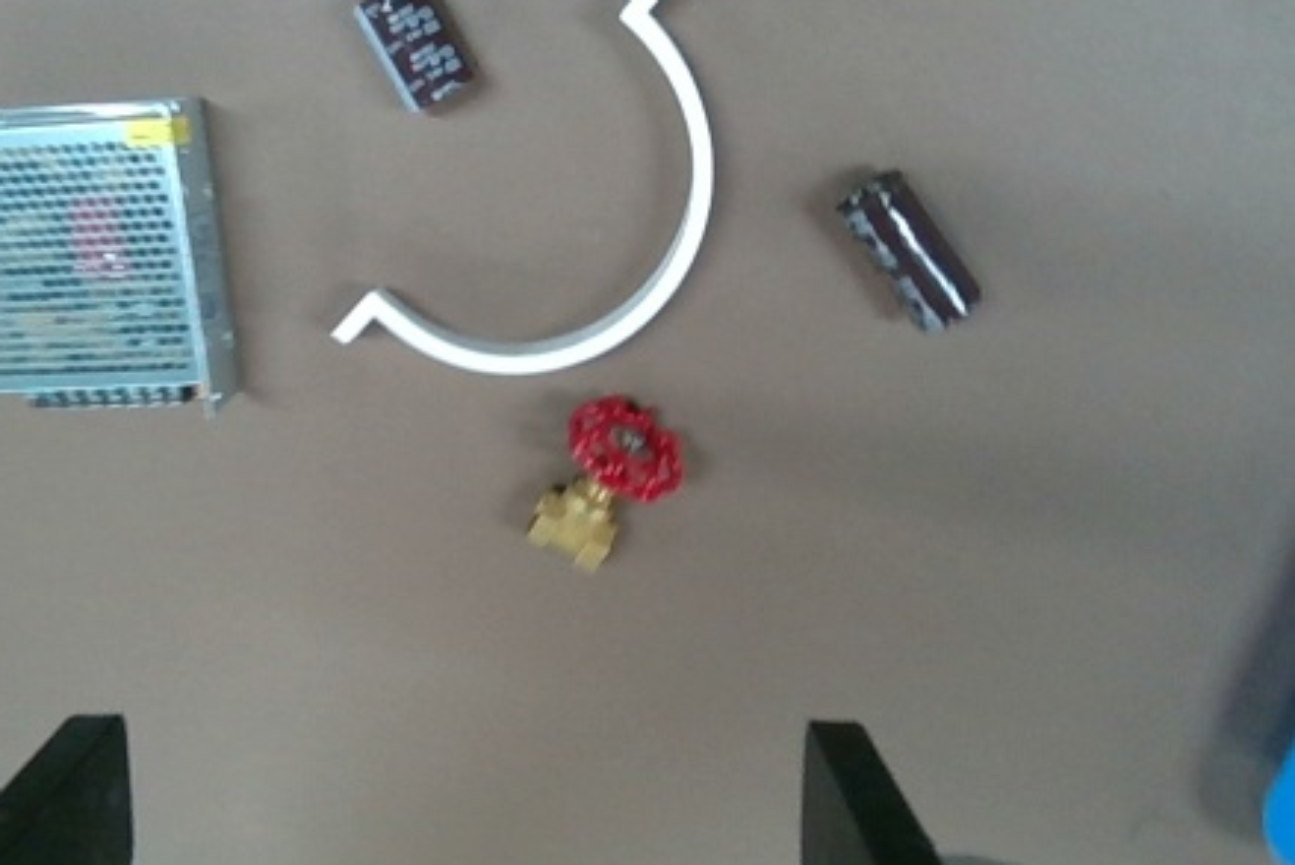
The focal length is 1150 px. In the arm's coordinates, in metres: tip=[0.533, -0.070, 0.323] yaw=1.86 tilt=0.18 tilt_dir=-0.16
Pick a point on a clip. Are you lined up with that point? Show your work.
Clip: pixel (700, 172)
Where the gripper would land: (571, 304)
Gap right in the image ≈ 0.052 m
Gap up in the image ≈ 0.058 m
Image right, in the arm's axes = (cos(yaw), sin(yaw)) = (cos(1.86), sin(1.86)) = (-0.285, 0.958)
Image up, in the arm's axes = (-sin(yaw), cos(yaw)) = (-0.958, -0.285)
Move = gap right · image right + gap up · image up = 0.052 · (-0.285, 0.958) + 0.058 · (-0.958, -0.285) = (-0.070, 0.033) m
Target = tip + move = (0.533, -0.070) + (-0.070, 0.033) = (0.463, -0.037) m
Length of the move = √((-0.070)² + 0.033²) = 0.077 m
Lined up (within 0.02 m)? 0.077 ≥ 0.02, so no
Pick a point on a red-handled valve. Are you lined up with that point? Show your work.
Red-handled valve: pixel (609, 479)
Where the gripper would land: (571, 304)
Gap right in the image ≈ 0.016 m
Gap up in the image ≈ -0.062 m
Image right, in the arm's axes = (cos(yaw), sin(yaw)) = (cos(1.86), sin(1.86)) = (-0.285, 0.958)
Image up, in the arm's axes = (-sin(yaw), cos(yaw)) = (-0.958, -0.285)
Move = gap right · image right + gap up · image up = 0.016 · (-0.285, 0.958) + (-0.062) · (-0.958, -0.285) = (0.055, 0.033) m
Target = tip + move = (0.533, -0.070) + (0.055, 0.033) = (0.588, -0.037) m
Length of the move = √(0.055² + 0.033²) = 0.064 m
Lined up (within 0.02 m)? 0.064 ≥ 0.02, so no
